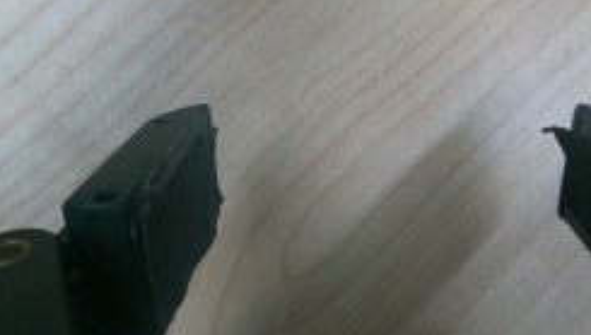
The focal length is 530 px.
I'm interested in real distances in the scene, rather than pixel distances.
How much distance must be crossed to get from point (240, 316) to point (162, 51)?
0.064m

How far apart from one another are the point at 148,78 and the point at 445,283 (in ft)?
0.276

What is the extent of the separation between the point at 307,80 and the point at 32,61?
0.063 m

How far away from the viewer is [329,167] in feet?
0.403

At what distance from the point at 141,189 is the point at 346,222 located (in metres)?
0.058

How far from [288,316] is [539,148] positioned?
7.2 cm

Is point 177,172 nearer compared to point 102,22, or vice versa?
point 177,172

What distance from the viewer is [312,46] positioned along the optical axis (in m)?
0.123

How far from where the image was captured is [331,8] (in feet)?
0.403

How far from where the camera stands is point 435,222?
122 millimetres

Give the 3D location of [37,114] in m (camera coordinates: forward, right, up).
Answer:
(0.125, -0.058, 0.012)

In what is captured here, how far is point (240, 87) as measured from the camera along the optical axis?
0.405 ft

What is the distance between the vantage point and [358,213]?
123 mm

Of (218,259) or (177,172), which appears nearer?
(177,172)

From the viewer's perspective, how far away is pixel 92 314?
7.7 cm

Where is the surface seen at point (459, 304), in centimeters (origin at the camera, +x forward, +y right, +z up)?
(12.2, 3.9, -3.3)

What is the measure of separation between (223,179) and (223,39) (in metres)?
0.033

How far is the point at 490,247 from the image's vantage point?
4.79 inches

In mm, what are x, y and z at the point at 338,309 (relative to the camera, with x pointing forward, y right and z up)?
(123, 10, -33)

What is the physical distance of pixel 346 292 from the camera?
0.123 meters

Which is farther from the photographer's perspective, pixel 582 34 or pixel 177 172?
pixel 582 34
